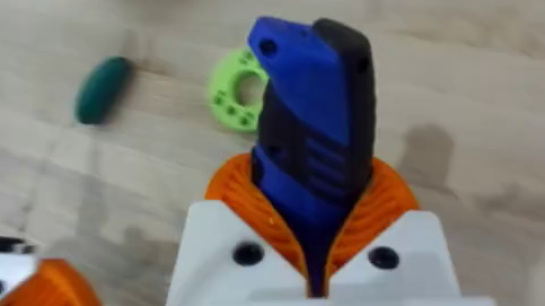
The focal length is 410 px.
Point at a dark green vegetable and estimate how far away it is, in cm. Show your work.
Pixel: (104, 89)
Opposite edges: (79, 122), (125, 57)
Size in the image = √((125 − 79)² + (122 − 57)²) = 80 px
Physical size ≈ 8.9 cm
Depth = focal length × physical size / size in the image = 410 × 8.9 / 80 = 45.6 cm
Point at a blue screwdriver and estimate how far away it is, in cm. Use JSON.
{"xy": [316, 105], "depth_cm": 14.3}
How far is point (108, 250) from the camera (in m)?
0.463
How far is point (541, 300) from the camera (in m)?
0.339
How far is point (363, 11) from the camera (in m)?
0.421
